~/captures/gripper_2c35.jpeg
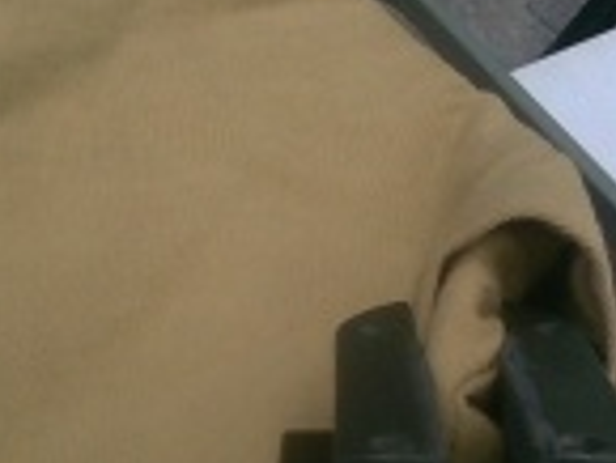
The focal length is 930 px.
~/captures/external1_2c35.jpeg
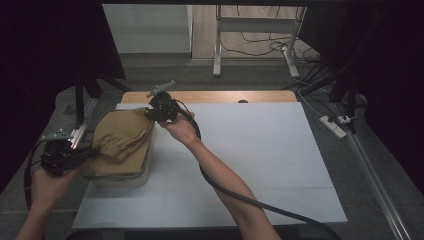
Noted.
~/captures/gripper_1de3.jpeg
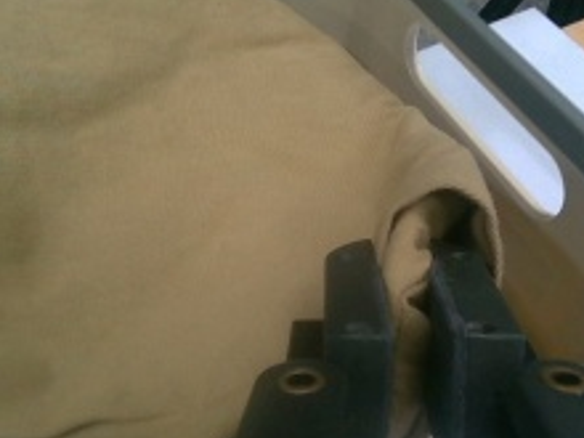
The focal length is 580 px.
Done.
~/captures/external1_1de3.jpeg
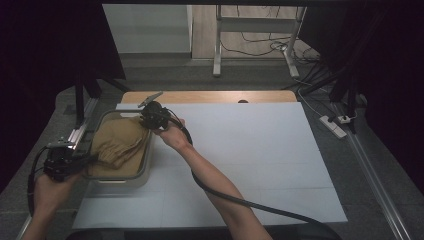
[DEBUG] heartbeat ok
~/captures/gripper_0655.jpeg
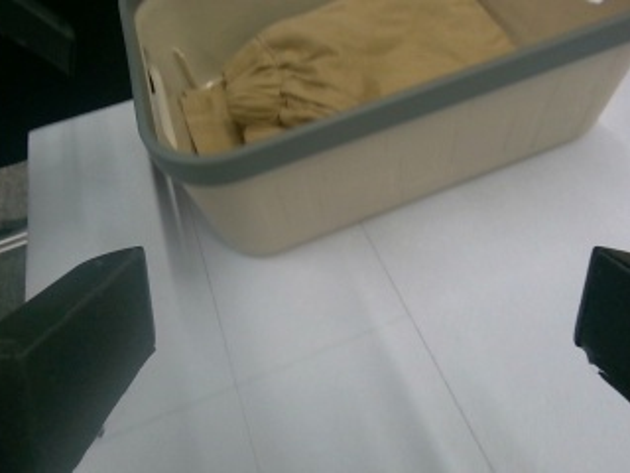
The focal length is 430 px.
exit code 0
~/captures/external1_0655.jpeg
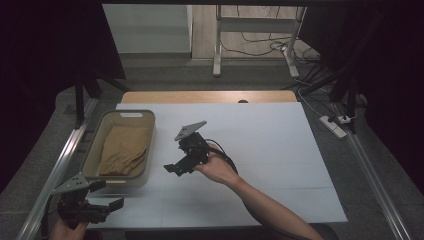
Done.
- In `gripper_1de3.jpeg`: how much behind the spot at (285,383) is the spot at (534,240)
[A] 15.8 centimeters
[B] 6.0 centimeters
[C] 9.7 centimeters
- C
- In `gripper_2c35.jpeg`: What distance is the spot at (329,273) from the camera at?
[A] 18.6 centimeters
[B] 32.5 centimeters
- A
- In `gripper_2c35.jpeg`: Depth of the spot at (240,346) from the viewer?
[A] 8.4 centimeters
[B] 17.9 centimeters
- B
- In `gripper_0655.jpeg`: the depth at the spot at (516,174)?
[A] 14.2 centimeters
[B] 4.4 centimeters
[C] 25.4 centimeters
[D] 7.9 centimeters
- C
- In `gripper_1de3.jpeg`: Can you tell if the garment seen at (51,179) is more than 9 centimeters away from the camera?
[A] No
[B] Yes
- B
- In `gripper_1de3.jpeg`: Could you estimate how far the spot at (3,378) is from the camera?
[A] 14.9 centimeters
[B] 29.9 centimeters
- A
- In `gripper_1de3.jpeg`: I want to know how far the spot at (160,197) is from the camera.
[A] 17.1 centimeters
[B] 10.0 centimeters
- A
